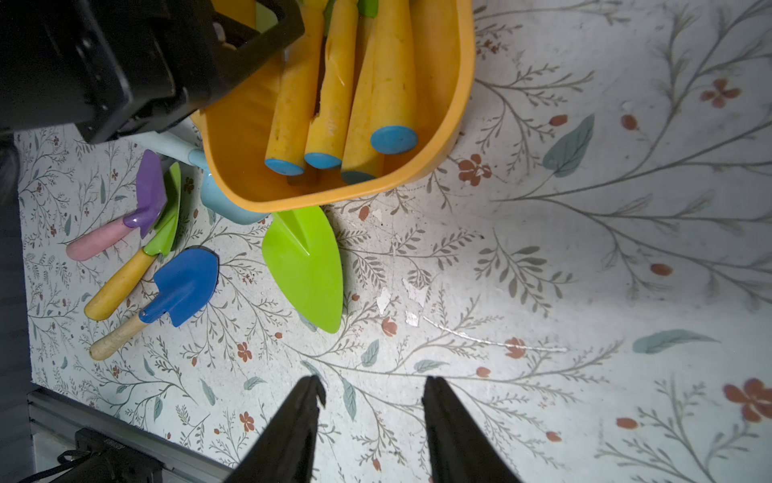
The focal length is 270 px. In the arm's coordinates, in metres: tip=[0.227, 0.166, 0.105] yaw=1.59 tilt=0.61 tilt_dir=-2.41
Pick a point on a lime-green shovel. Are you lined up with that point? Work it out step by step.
Lime-green shovel: pixel (304, 268)
Going straight down, the gripper lands at: (435, 314)
Error right in the image ≈ -0.108 m
Error up in the image ≈ 0.023 m
Image right, in the arm's axes = (cos(yaw), sin(yaw)) = (cos(1.59), sin(1.59)) = (-0.019, 1.000)
Image up, in the arm's axes = (-sin(yaw), cos(yaw)) = (-1.000, -0.019)
Move = error right * image right + error up * image up = -0.108 * (-0.019, 1.000) + 0.023 * (-1.000, -0.019) = (-0.021, -0.108) m
New position = tip + move = (0.227, 0.166) + (-0.021, -0.108) = (0.206, 0.058) m
Length of the move = sqrt((-0.021)^2 + (-0.108)^2) = 0.110 m
Lined up (within 0.02 m)? 0.110 >= 0.02, so no
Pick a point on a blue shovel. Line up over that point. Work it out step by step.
Blue shovel: pixel (184, 284)
Going straight down, the gripper lands at: (435, 314)
Error right in the image ≈ -0.262 m
Error up in the image ≈ -0.002 m
Image right, in the arm's axes = (cos(yaw), sin(yaw)) = (cos(1.59), sin(1.59)) = (-0.019, 1.000)
Image up, in the arm's axes = (-sin(yaw), cos(yaw)) = (-1.000, -0.019)
Move = error right * image right + error up * image up = -0.262 * (-0.019, 1.000) + (-0.002) * (-1.000, -0.019) = (0.007, -0.262) m
New position = tip + move = (0.227, 0.166) + (0.007, -0.262) = (0.234, -0.096) m
Length of the move = sqrt(0.007^2 + (-0.262)^2) = 0.262 m
Lined up before the move (within 0.02 m)? 0.262 >= 0.02, so no
